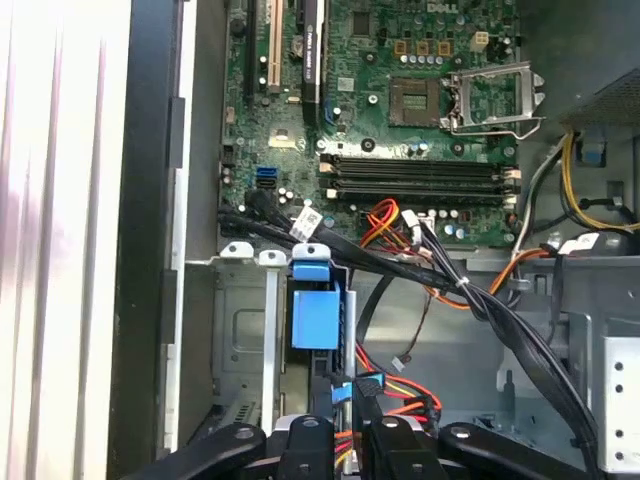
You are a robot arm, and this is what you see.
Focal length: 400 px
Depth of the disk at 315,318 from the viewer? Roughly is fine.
18 cm
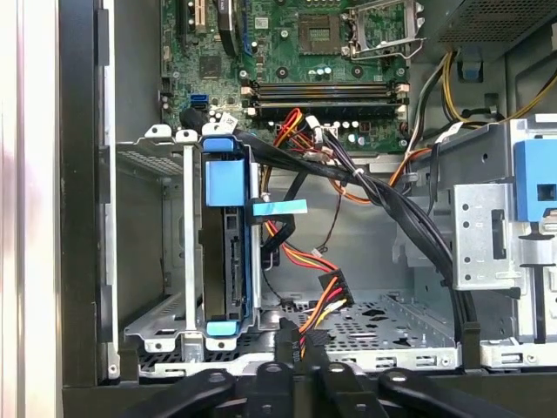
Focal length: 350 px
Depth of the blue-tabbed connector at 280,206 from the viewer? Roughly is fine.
19 cm
